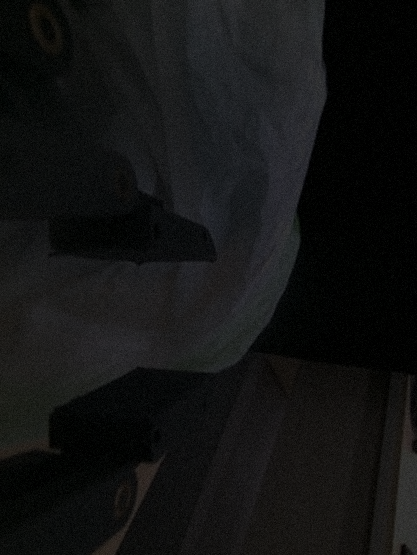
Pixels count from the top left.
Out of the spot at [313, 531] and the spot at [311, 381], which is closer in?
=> Between the spot at [313, 531] and the spot at [311, 381], the lens is nearest to the spot at [313, 531].
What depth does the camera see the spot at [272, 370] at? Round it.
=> From the lens, the spot at [272, 370] is about 7ft away.
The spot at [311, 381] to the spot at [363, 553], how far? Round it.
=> Going straight from the spot at [311, 381] to the spot at [363, 553] covers 2ft.
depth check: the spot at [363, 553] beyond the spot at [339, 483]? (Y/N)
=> N
